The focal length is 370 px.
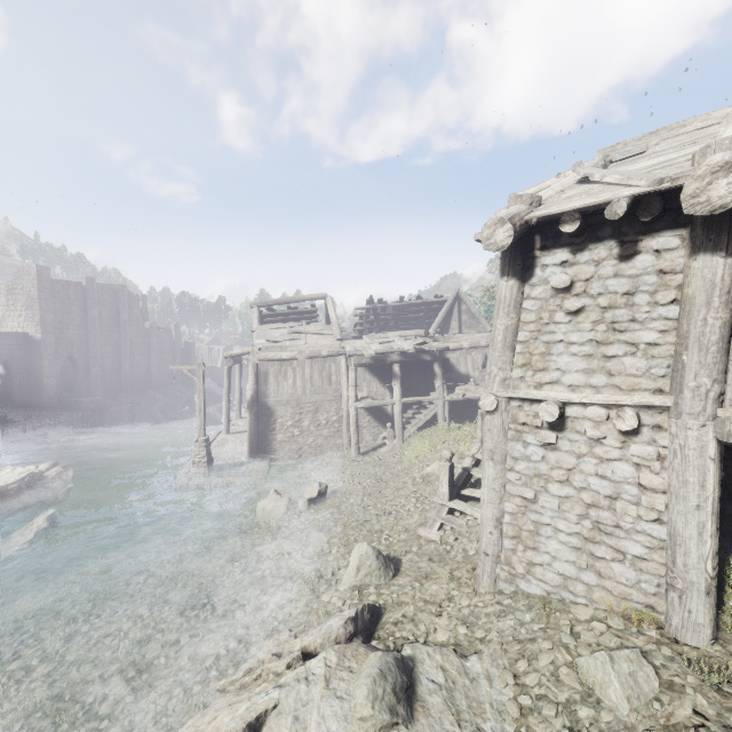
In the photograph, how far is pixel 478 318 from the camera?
75.8ft

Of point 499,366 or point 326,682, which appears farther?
point 499,366

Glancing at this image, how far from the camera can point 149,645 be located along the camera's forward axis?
7227 mm

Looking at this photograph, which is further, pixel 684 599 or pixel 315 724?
pixel 684 599

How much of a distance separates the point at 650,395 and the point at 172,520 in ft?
48.6

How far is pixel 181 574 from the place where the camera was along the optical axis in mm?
9703

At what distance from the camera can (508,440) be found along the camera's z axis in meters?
6.43

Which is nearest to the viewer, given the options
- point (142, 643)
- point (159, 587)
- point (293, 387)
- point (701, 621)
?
point (701, 621)

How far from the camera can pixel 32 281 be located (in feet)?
105

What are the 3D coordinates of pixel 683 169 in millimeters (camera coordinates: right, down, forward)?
(4255, -2629, 4906)

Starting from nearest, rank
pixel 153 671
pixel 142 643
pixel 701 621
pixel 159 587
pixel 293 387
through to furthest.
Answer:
pixel 701 621 → pixel 153 671 → pixel 142 643 → pixel 159 587 → pixel 293 387

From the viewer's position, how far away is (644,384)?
16.9 feet

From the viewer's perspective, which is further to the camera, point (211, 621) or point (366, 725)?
point (211, 621)

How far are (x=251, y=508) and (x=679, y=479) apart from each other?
1293cm

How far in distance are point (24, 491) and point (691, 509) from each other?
19.6 metres

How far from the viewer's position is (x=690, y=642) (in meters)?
4.65

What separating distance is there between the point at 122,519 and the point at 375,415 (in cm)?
1235

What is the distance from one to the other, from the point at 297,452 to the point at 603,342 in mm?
17169

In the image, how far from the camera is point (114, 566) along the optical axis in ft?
34.6

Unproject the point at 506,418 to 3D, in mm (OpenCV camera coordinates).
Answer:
(2458, 913, 6422)

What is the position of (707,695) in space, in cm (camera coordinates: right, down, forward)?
(372, 360, 399)

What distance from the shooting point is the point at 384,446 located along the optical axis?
63.9 feet

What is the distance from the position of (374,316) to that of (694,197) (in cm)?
2251
